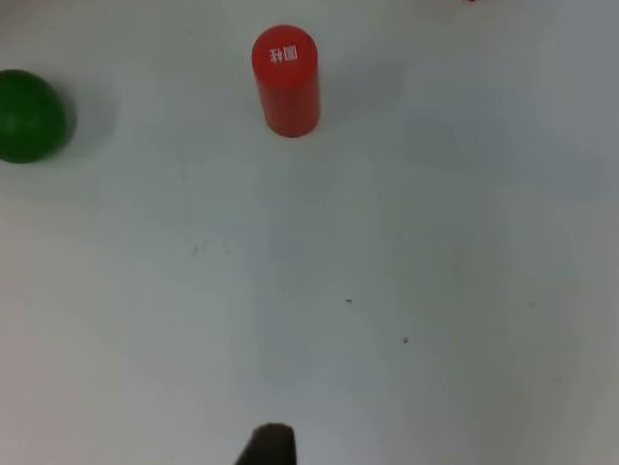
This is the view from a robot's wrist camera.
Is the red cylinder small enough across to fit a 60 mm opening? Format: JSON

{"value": true}

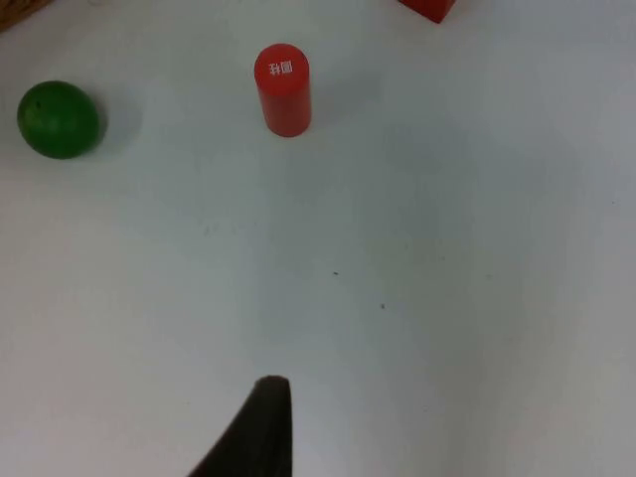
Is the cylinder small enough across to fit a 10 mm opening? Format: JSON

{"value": false}

